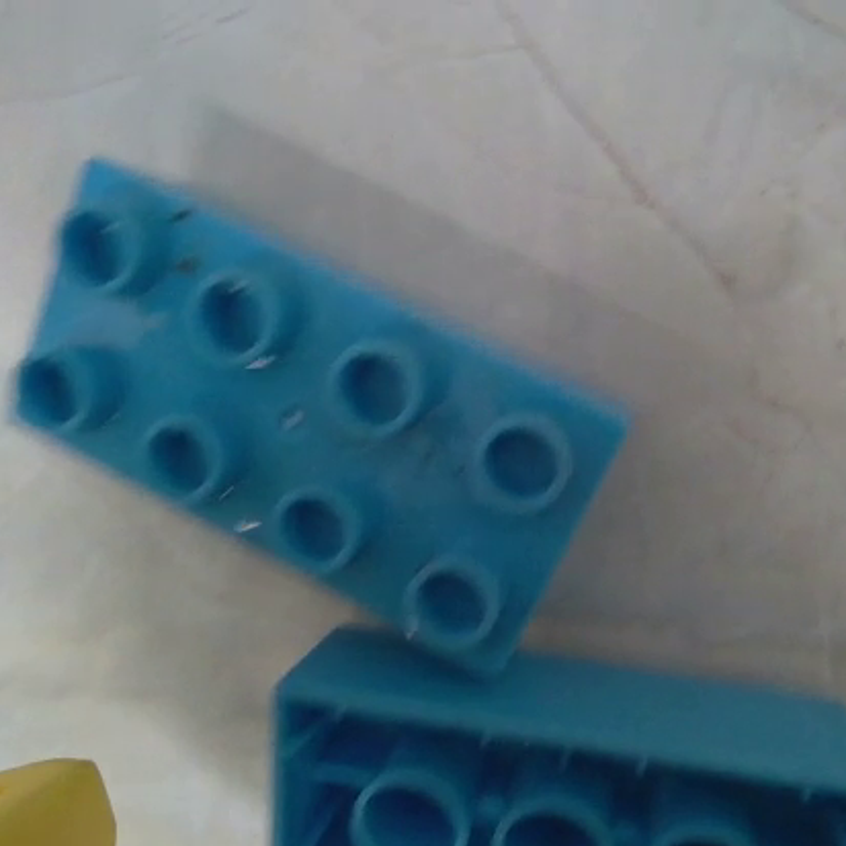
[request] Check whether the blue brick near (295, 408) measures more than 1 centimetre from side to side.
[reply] Yep.
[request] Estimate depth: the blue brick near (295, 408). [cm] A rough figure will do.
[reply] 8 centimetres.
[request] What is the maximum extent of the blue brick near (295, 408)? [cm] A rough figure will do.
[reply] 6 centimetres.
